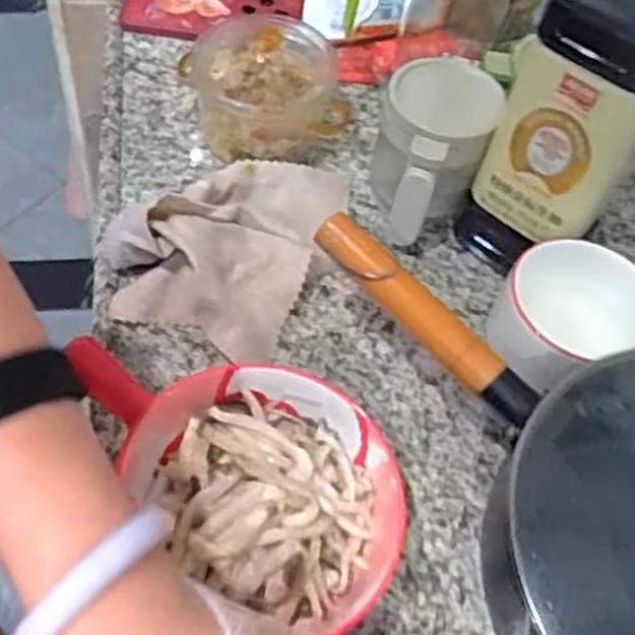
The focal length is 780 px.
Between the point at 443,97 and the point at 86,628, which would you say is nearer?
the point at 86,628

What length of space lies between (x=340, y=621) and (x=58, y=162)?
1.354 metres

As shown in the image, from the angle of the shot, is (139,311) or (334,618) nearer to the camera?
(334,618)

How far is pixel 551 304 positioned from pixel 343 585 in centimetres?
24.7

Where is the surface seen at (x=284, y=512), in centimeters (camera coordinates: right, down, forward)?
(-1.8, 10.2, 41.9)

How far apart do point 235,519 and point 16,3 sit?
1.613 m

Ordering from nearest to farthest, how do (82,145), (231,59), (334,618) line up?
(334,618) → (231,59) → (82,145)

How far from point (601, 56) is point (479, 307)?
0.198 meters

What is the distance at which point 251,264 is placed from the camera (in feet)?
1.701

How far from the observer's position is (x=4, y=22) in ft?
5.325

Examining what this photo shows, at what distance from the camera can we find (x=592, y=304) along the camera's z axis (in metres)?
0.536

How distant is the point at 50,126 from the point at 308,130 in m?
1.151

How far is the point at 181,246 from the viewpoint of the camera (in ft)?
1.576

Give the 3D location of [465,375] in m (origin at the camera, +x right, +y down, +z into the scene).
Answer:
(0.080, 0.031, 0.437)

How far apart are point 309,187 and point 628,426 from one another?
28.7 cm

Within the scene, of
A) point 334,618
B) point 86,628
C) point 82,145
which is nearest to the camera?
point 86,628

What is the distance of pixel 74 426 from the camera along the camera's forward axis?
0.271m

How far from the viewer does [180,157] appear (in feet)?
1.947

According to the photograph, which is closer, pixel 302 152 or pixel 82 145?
pixel 302 152

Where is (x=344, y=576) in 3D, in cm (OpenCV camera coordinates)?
(1.3, 13.5, 42.1)

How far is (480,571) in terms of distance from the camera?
458 mm

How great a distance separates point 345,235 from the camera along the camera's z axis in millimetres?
454

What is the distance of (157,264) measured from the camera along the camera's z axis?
51.5 centimetres
